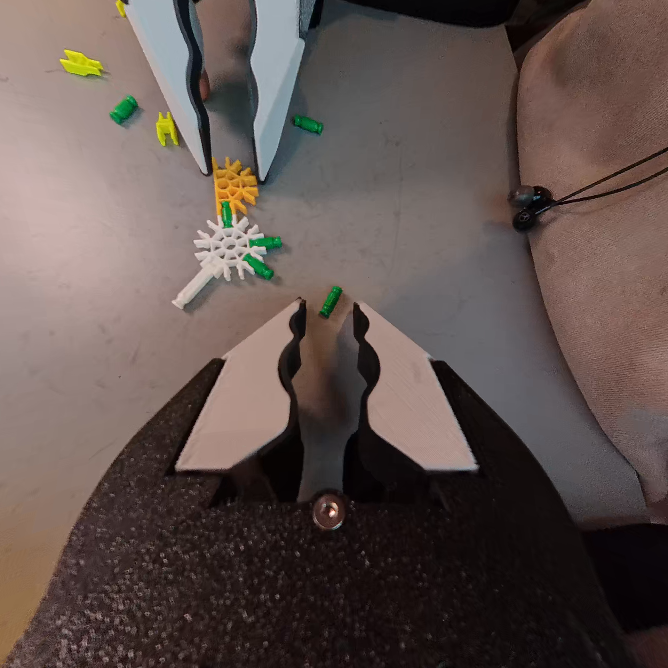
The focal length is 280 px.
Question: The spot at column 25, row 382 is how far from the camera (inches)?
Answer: I'd estimate 5.3 inches.

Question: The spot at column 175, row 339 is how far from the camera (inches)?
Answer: I'd estimate 5.8 inches.

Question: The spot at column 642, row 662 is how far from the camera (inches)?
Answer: I'd estimate 4.6 inches.

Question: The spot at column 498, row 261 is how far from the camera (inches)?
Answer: I'd estimate 7.0 inches.

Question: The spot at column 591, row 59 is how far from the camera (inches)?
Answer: I'd estimate 6.4 inches.

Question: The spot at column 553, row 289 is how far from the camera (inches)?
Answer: I'd estimate 6.3 inches.

